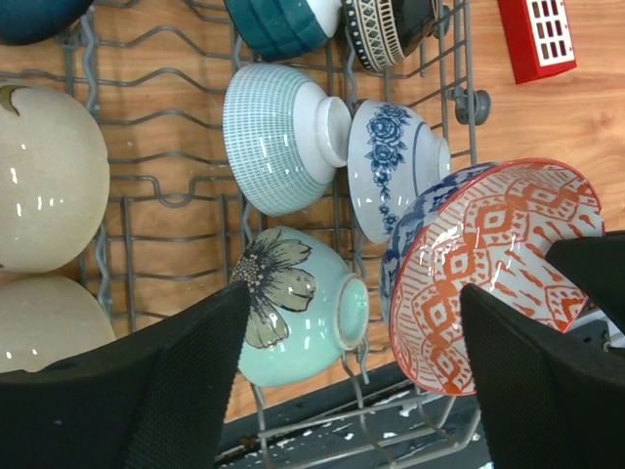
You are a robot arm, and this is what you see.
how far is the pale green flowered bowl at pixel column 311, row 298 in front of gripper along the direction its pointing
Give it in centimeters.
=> Approx. 6.4 cm.
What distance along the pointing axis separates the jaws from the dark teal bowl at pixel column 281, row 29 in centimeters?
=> Approx. 20.6 cm.
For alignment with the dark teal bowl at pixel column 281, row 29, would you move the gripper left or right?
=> Left.
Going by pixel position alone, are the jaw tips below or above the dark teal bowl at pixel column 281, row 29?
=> Below.
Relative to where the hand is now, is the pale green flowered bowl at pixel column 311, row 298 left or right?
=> Left.
